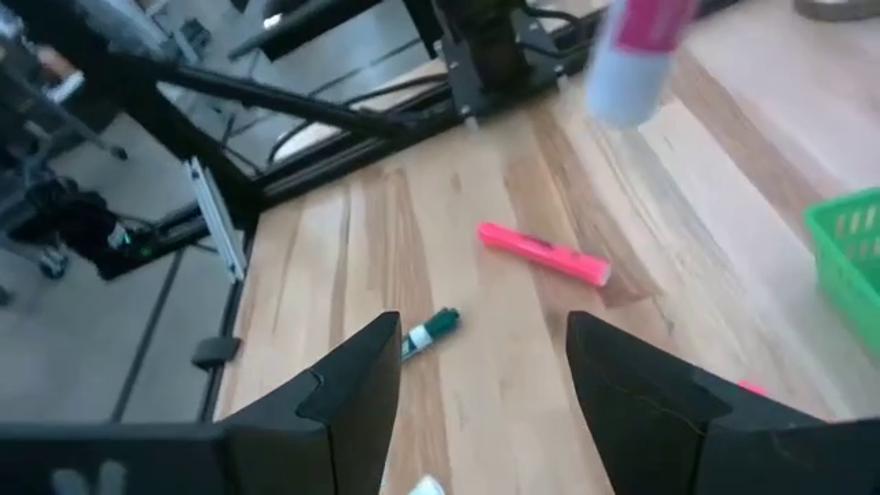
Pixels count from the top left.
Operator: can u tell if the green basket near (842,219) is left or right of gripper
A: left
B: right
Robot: B
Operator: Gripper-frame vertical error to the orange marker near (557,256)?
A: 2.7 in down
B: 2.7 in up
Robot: A
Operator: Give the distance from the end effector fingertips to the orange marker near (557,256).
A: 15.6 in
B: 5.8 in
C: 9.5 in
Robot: C
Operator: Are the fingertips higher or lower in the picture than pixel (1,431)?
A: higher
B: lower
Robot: A
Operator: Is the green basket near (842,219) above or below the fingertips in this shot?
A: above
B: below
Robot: A
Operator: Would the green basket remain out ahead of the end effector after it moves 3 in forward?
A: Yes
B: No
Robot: A
